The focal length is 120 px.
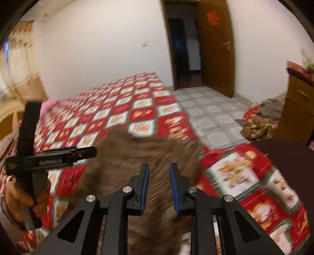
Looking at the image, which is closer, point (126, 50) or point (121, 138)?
point (121, 138)

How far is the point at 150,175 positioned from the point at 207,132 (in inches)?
44.34

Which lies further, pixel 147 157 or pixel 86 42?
pixel 86 42

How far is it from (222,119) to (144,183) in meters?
1.467

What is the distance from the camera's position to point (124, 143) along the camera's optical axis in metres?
0.248

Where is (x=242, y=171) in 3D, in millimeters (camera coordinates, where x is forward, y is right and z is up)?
(159, 142, -62)

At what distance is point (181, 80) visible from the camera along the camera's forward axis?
2437 mm

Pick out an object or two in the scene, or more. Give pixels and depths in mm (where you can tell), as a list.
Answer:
- wooden cabinet (298, 106)
- garment (126, 157): 222 mm
- tiled floor (212, 110): 1516 mm
- wooden door (216, 47): 1574 mm

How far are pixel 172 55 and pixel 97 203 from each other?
2448mm

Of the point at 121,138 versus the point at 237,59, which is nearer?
the point at 121,138

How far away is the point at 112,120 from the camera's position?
0.433 metres

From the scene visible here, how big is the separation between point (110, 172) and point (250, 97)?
2012 mm

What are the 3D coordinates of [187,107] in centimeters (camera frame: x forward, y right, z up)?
(166.3, 42.7, 39.0)

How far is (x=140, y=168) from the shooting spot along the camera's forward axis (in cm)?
19.5

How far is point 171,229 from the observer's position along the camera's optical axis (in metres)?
0.110

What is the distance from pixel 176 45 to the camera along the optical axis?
2.906m

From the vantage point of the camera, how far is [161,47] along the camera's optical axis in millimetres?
1808

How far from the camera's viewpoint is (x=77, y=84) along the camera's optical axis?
182.3 cm
